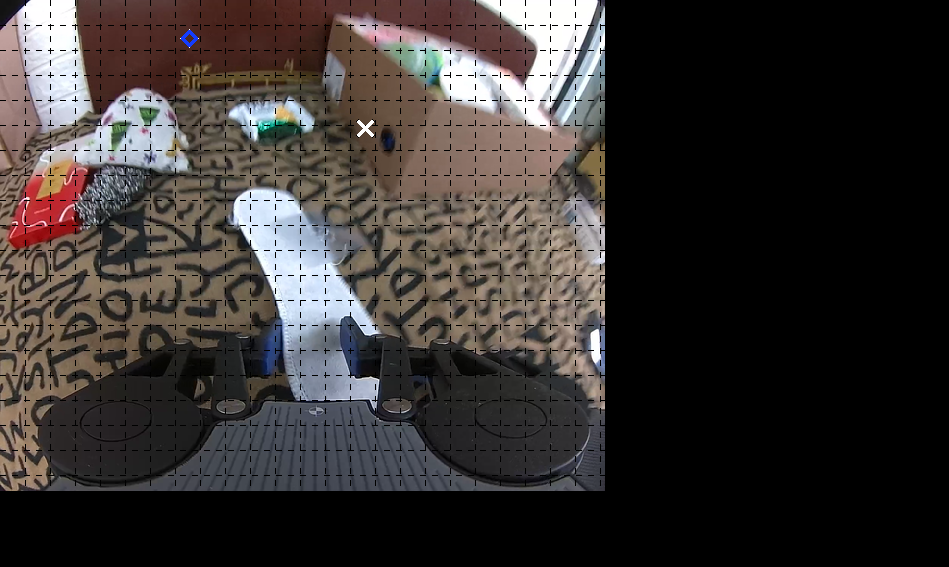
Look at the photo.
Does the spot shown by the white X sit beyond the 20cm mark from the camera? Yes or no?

yes

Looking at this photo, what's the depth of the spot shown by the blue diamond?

From the lens, the spot shown by the blue diamond is about 27.0cm away.

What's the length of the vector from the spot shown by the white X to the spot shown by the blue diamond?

The actual distance between the spot shown by the white X and the spot shown by the blue diamond is close to 27.7cm.

